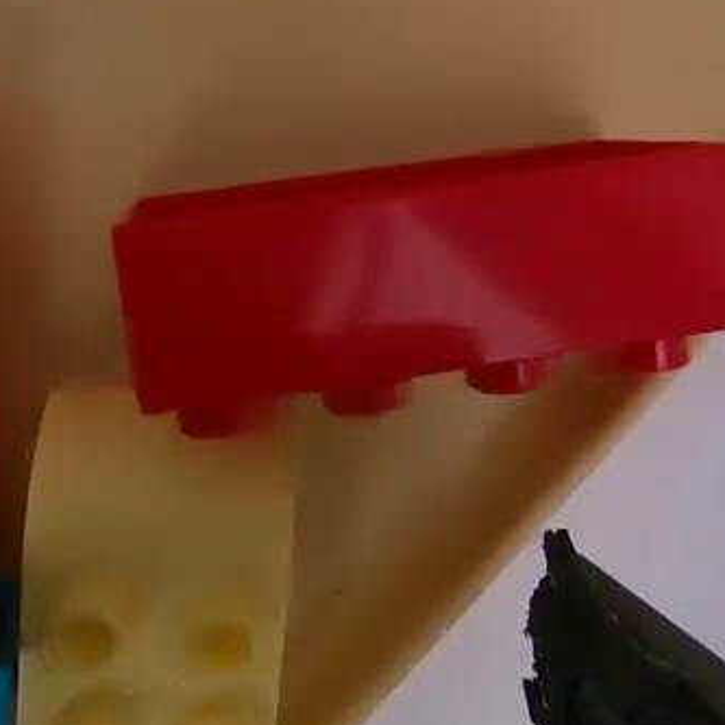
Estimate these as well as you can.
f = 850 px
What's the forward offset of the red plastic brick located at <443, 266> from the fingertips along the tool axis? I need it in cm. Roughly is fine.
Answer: 1
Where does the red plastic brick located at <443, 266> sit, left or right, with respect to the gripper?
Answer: right
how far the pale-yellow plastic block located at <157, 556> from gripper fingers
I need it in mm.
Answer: 13
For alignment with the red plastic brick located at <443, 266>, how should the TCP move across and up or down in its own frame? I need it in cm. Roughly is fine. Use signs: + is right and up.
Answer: [2, 4]
